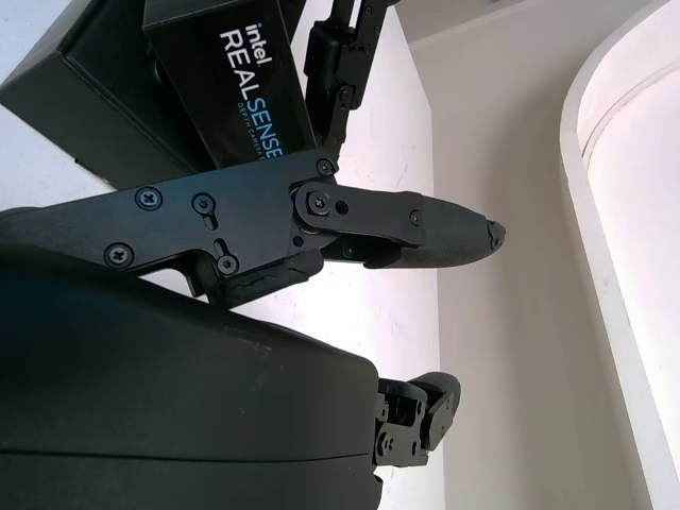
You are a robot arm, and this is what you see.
Input: What's the 3D distance the spot at (364, 171) to the spot at (579, 466)?
Options: 805 mm | 493 mm
Output: 493 mm
Input: What's the range from the camera to the spot at (364, 171)?
Options: 165 mm | 465 mm | 233 mm | 329 mm
Output: 465 mm
Input: Is the distance from the camera to the spot at (363, 317) greater than the distance to the spot at (489, 493)?
Options: No | Yes
Output: No
Input: closest to cam between the spot at (579, 466) and the spot at (615, 226)?
Options: the spot at (615, 226) | the spot at (579, 466)
Output: the spot at (579, 466)
